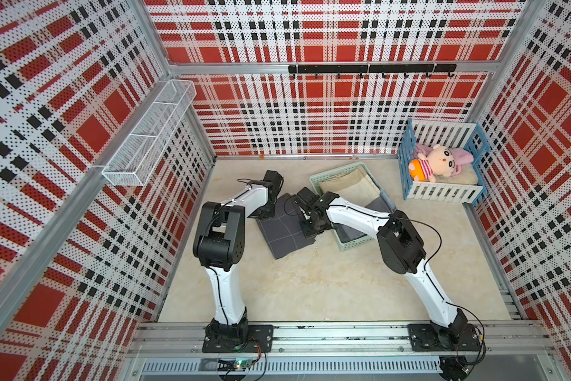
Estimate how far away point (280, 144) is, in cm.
125.5
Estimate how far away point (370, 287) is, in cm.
85.1
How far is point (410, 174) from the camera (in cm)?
101.3
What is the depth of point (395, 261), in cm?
57.9
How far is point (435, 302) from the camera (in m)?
0.623
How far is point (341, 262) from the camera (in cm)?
90.1
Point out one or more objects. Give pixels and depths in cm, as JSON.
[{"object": "cream fluffy crib mattress", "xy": [467, 174], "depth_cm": 104.9}, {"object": "pink plush doll", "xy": [431, 161], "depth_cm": 98.6}, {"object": "blue white toy crib", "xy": [470, 135], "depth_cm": 111.4}]
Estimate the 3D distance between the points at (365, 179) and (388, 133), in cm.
29.9
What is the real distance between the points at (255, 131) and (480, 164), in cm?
99.1
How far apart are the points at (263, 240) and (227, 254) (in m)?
0.413
